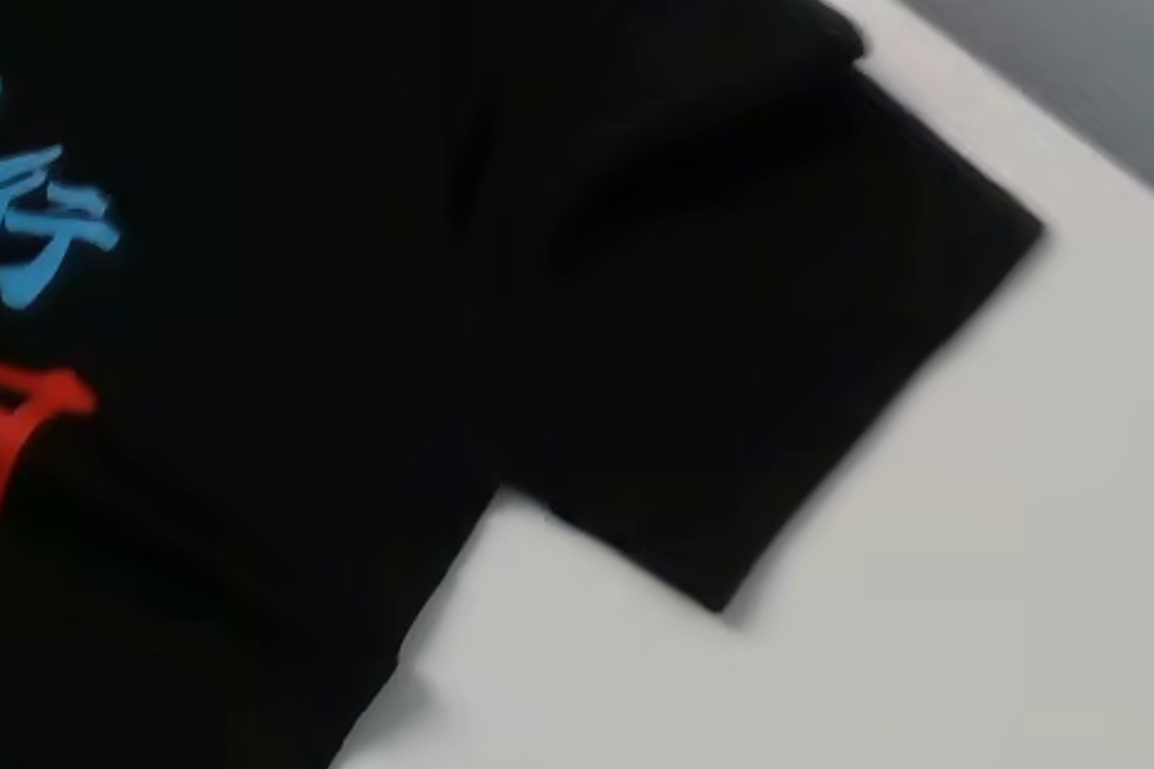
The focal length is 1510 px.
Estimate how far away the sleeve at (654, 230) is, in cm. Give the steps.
Actual span ≈ 14.3 cm
Endpoints: (535, 128), (873, 418)
Apparent span = √((873 − 535)² + (418 − 128)²) = 445 px
Depth = focal length × actual span ÷ apparent span = 1510 × 14.3 ÷ 445 = 48.5 cm
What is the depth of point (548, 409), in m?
0.459
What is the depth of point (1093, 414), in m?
0.509
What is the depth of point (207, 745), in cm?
41.2
